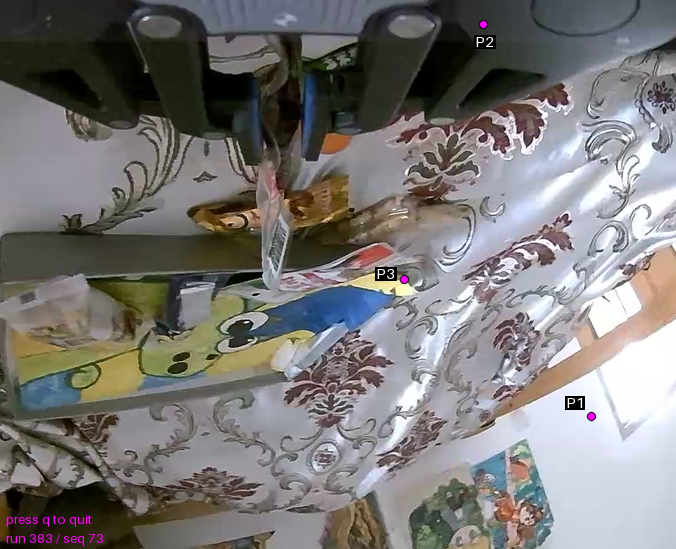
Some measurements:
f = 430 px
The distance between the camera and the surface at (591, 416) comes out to 1366 millimeters.
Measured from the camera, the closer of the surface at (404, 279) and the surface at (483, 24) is the surface at (483, 24).
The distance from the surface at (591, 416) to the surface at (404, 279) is 1424 millimeters.
